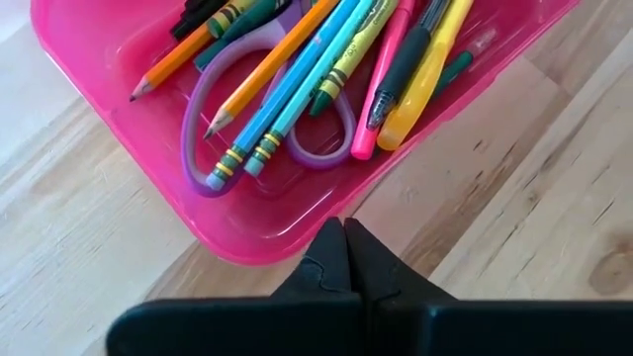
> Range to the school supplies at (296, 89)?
The camera is 137 mm from the school supplies at (296, 89).
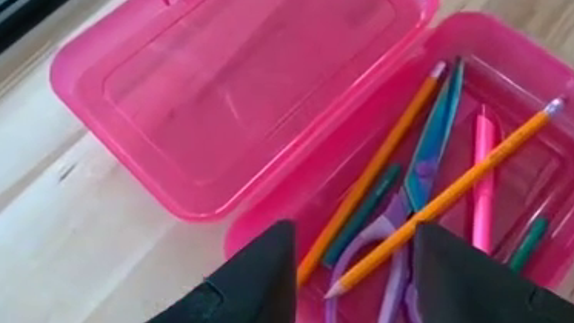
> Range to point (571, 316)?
The camera is 63 mm from point (571, 316).
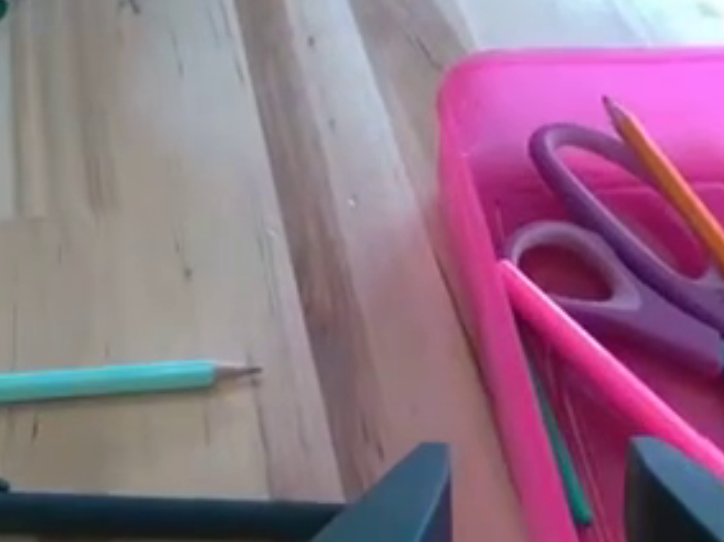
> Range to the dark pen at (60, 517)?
The camera is 198 mm from the dark pen at (60, 517).
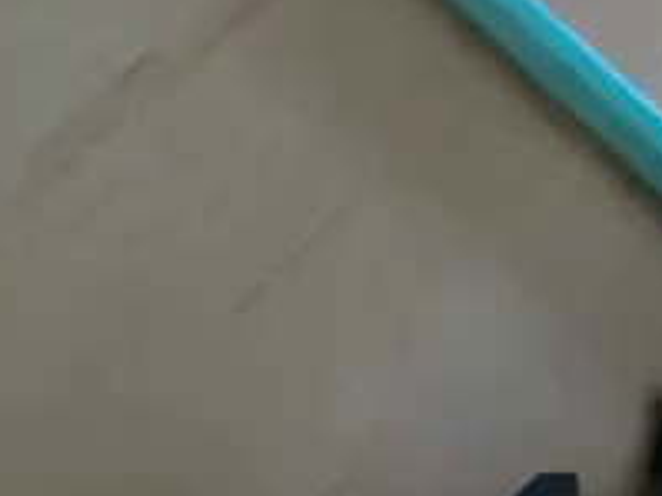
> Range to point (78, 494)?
The camera is 111 mm from point (78, 494).
